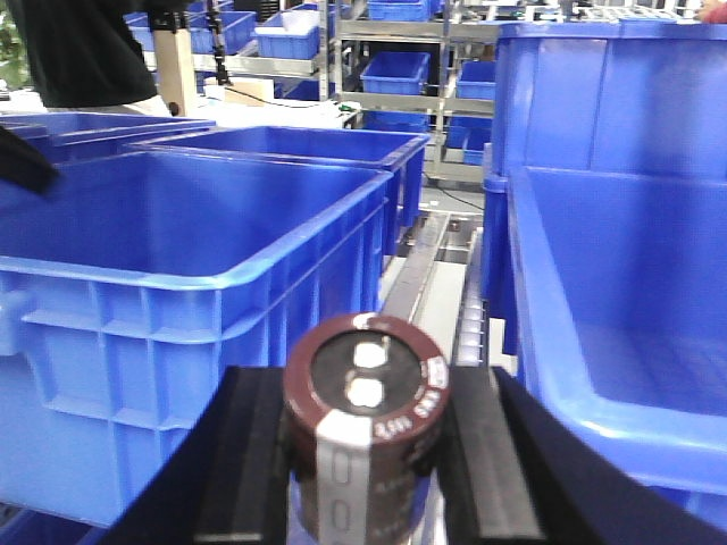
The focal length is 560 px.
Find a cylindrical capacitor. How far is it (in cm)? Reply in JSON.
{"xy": [365, 379], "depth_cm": 9.5}
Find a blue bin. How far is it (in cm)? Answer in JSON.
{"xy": [130, 298], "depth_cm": 26.8}
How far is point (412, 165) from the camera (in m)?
0.959
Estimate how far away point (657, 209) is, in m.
0.578
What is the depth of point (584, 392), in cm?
19.1
